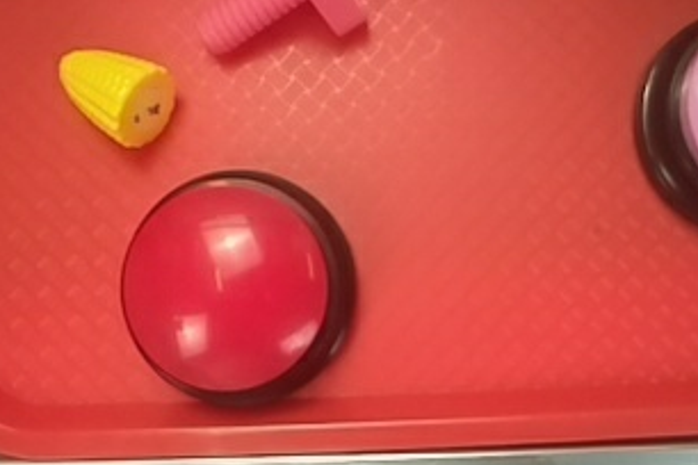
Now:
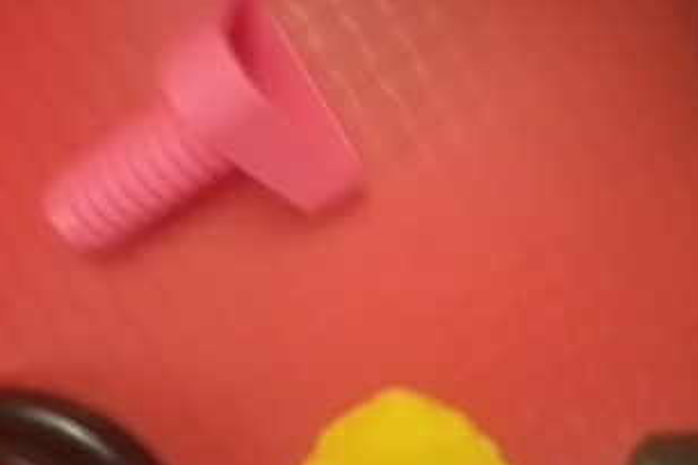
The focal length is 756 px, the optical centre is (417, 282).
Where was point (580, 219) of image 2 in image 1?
[499, 0]
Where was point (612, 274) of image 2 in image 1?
[527, 24]
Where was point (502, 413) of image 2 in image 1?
[490, 116]
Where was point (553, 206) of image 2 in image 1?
out of view
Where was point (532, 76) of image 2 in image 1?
out of view
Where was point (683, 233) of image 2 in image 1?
out of view
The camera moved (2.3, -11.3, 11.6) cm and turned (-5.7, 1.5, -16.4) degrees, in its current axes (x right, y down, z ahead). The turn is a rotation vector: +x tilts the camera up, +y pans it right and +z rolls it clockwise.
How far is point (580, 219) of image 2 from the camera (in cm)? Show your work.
Same point in image 1: (499, 0)
Lens distortion: small
With the camera's turn undone = (499, 0) rotated by (5.7, -1.5, 16.4) degrees = (572, -53)
Disparity in y = -53 − 219 = -272 px
Pixels from centre = -53 − 282 = -335 px
Depth = (focal length × move down − pixels from centre × move ahead) ÷ disparity = (756 × (-11.3) − (-335) × 11.6) ÷ (-272) = (-8542.8 − (-3886)) ÷ (-272) = -4656.8 ÷ (-272) = 17.1 cm
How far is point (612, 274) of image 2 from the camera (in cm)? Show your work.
Same point in image 1: (527, 24)
Lens distortion: small
With the camera's turn undone = (527, 24) rotated by (5.7, -1.5, 16.4) degrees = (592, -20)
Disparity in y = -20 − 274 = -294 px
Pixels from centre = -20 − 282 = -302 px
Depth = (focal length × move down − pixels from centre × move ahead) ÷ disparity = (756 × (-11.3) − (-302) × 11.6) ÷ (-294) = (-8542.8 − (-3503.2)) ÷ (-294) = -5039.6 ÷ (-294) = 17.1 cm
